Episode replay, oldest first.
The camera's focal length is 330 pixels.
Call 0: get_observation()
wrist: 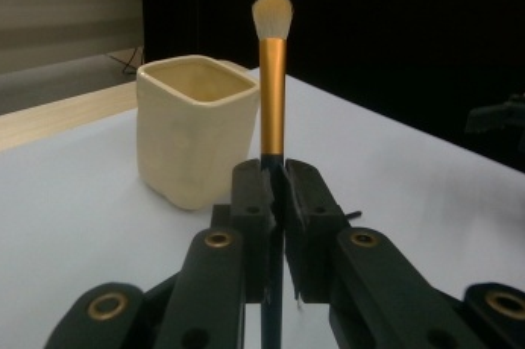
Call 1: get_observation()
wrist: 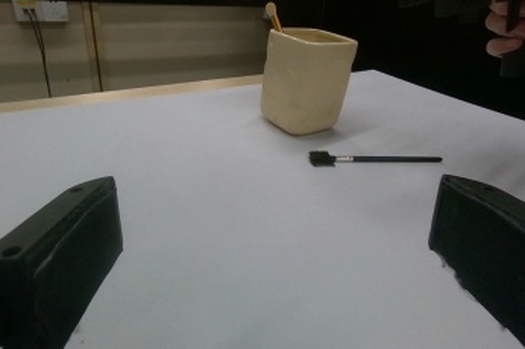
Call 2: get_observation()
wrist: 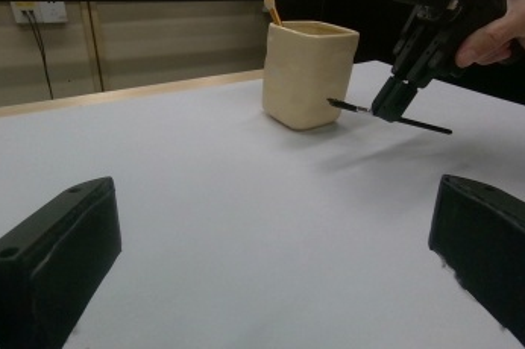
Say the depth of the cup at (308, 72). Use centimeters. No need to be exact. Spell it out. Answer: Thirty-five centimetres
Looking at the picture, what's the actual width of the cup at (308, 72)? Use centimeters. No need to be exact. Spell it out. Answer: Ten centimetres
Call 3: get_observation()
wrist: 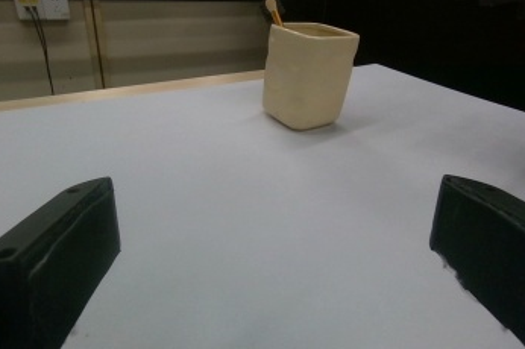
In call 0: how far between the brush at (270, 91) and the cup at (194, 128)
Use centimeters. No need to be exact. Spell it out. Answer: Sixteen centimetres
